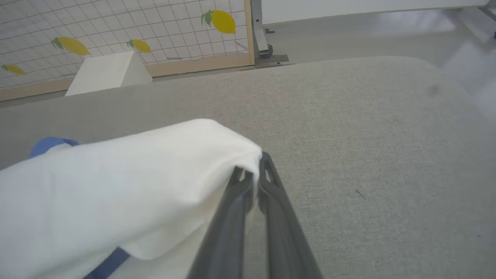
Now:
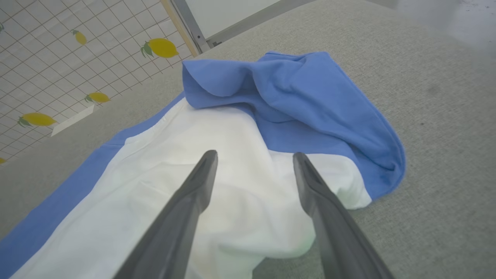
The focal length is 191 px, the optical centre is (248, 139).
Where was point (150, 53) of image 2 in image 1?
[209, 23]
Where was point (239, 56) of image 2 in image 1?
[333, 95]
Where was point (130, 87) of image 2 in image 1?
[175, 47]
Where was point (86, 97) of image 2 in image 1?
[128, 42]
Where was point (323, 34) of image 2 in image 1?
[417, 108]
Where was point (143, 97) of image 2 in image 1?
[229, 96]
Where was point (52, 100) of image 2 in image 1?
[95, 33]
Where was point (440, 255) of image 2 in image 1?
out of view
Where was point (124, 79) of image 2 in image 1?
[173, 38]
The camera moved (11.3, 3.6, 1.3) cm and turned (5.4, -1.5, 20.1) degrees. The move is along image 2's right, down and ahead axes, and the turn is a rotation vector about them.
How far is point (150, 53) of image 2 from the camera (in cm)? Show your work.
Match in image 1: (209, 23)
Lens distortion: small
Corrected for the turn = (209, 23) rotated by (-5.4, 1.5, -20.1) degrees = (183, 65)
Disparity in x = 183 - 150 = 33 px
Pixels from centre = 183 - 248 = -65 px
Depth = (focal length · move right - pixels from centre · move ahead) / disparity = (191 · 11.3 - (-65) · 1.3) / 33 = (2158.3 - (-84.5)) / 33 = 2242.8 / 33 = 68.0 cm
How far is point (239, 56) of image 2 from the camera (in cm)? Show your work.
Match in image 1: (333, 95)
Lens distortion: small
Corrected for the turn = (333, 95) rotated by (-5.4, 1.5, -20.1) degrees = (320, 86)
Disparity in x = 320 - 239 = 81 px
Pixels from centre = 320 - 248 = 72 px
Depth = (focal length · move right - pixels from centre · move ahead) / disparity = (191 · 11.3 - 72 · 1.3) / 81 = (2158.3 - 93.6) / 81 = 2064.7 / 81 = 25.5 cm
